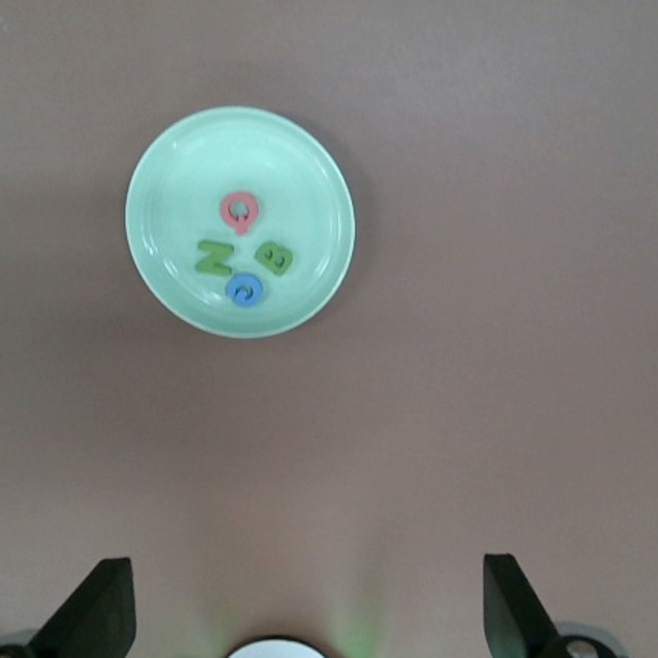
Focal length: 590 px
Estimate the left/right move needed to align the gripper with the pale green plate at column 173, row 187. 0.14 m left.
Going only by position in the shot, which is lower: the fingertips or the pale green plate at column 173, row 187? The fingertips.
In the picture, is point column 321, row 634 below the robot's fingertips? Yes.
